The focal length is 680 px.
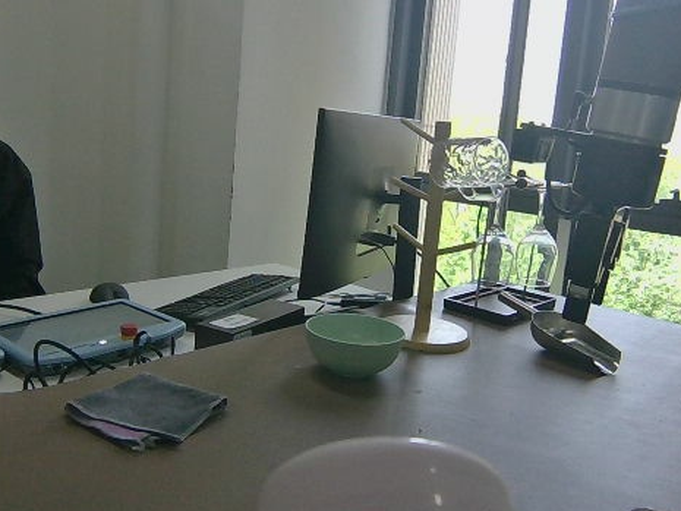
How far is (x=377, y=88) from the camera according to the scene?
3.098 meters

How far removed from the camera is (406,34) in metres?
3.075

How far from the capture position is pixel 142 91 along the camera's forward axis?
2.577 metres

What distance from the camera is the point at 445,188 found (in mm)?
1038

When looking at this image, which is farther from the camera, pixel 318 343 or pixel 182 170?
pixel 182 170

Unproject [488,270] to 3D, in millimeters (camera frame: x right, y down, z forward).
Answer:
(278, 27, 1283)

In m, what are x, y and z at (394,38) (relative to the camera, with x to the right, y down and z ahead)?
(0.249, -0.998, 3.098)

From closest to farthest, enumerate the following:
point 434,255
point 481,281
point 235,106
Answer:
point 434,255
point 481,281
point 235,106

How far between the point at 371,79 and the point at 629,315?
2.001 meters

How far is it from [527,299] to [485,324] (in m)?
0.204

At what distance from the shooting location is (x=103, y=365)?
1.106 meters

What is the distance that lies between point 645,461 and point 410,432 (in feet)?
0.792

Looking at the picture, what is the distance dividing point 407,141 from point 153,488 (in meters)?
0.981

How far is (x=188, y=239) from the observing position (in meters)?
2.652

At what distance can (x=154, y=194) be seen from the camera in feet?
8.750

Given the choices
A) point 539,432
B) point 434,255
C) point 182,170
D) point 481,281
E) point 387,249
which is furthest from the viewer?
point 182,170

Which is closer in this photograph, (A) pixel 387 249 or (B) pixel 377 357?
(B) pixel 377 357

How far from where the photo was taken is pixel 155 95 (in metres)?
2.588

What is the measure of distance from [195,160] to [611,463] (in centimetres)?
213.0

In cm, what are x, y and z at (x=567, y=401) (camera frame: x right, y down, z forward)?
(28.3, 18.2, 85.9)

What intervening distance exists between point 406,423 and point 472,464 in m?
0.606

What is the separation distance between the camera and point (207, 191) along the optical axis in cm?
257.2

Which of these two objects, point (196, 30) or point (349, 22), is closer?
point (196, 30)
